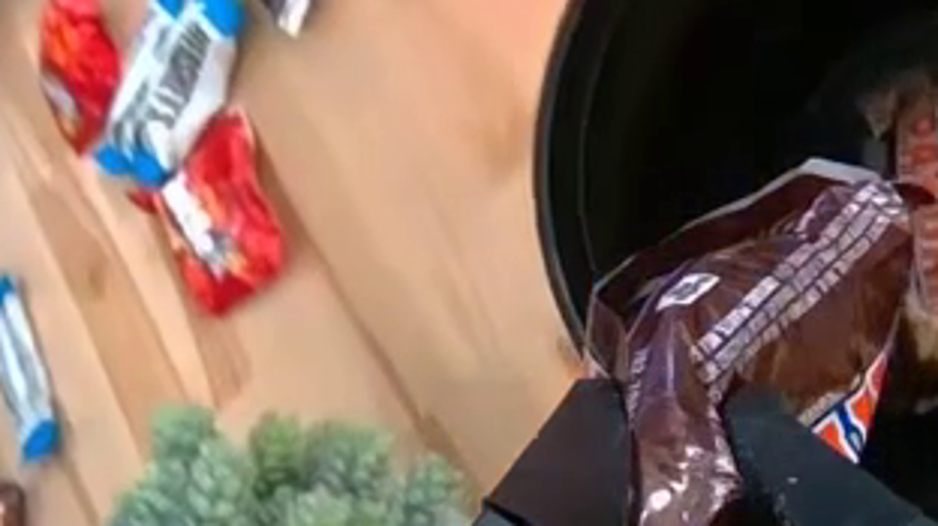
[request] If the red sweet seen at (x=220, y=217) is going to bump into the red candy seen at (x=79, y=46) by moving sideways, it has to move which way in the picture, left or right?
[reply] left
[request] If the picture were rotated 270 degrees clockwise, would the red sweet appear below or above the red candy seen at (x=79, y=46)?
[reply] above
